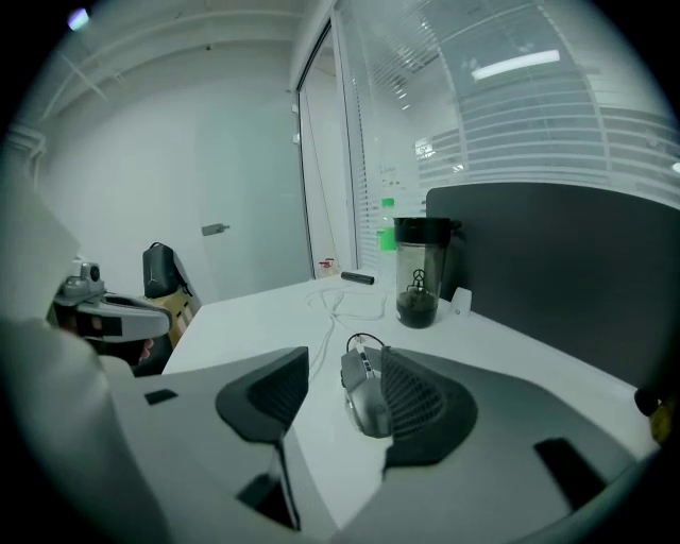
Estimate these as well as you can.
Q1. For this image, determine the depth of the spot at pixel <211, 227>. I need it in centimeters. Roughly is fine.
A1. That's 103 centimeters.

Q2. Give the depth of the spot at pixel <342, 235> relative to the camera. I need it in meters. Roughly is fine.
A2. I'd estimate 1.91 meters.

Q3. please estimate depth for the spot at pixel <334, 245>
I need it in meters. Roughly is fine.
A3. The spot at pixel <334, 245> sits about 1.88 meters away.

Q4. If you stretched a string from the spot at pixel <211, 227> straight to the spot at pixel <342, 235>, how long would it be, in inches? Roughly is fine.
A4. ~53 inches

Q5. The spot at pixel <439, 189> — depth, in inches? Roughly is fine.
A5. Its depth is about 11 inches.

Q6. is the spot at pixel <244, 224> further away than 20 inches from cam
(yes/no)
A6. yes

